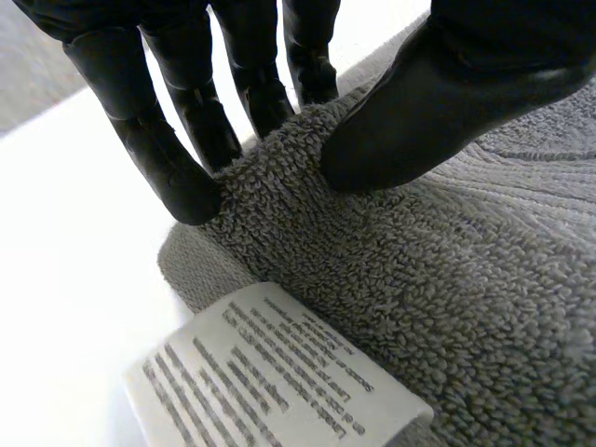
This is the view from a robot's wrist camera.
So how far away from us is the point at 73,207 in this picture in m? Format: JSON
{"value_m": 0.258}
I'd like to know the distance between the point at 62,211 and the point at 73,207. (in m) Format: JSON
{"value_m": 0.008}
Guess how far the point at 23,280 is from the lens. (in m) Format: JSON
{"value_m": 0.214}
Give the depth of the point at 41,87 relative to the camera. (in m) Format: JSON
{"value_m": 0.494}
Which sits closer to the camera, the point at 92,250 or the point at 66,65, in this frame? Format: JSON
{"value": "point at 92,250"}
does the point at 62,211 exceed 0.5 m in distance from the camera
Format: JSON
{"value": false}
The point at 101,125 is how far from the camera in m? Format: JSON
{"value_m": 0.364}
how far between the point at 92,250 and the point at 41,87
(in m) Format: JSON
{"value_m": 0.421}
